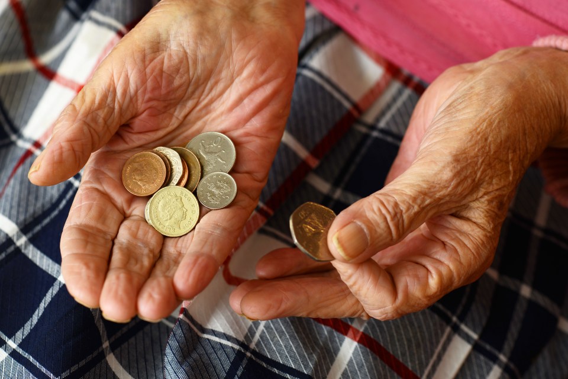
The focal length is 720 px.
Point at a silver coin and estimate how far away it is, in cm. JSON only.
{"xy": [213, 151], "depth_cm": 34.9}
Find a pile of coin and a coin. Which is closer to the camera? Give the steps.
Pile of coin: at (182, 181), depth ≈ 34.4 cm
Coin: at (312, 230), depth ≈ 30.6 cm
Comparison: 30.6 < 34.4
Closer: coin
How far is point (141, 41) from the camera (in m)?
0.34
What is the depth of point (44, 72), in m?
0.43
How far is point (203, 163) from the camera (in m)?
0.35
